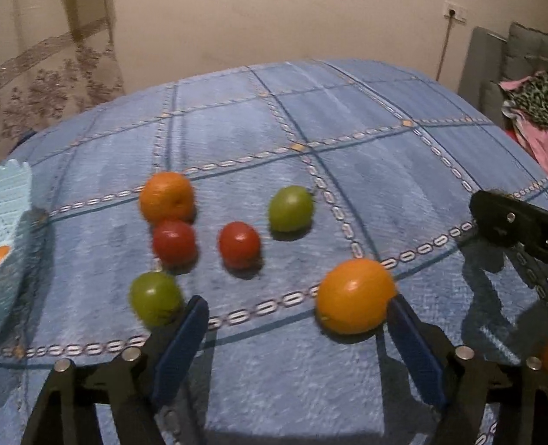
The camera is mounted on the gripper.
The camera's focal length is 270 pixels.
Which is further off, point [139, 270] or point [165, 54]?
That's point [165, 54].

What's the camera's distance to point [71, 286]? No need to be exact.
Around 15 cm.

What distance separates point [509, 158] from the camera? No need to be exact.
Around 22 cm.

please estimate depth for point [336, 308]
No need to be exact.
Roughly 12 cm.

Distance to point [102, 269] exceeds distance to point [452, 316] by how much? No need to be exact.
Just about 3 cm.

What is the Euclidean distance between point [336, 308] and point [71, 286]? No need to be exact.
The distance is about 18 cm.

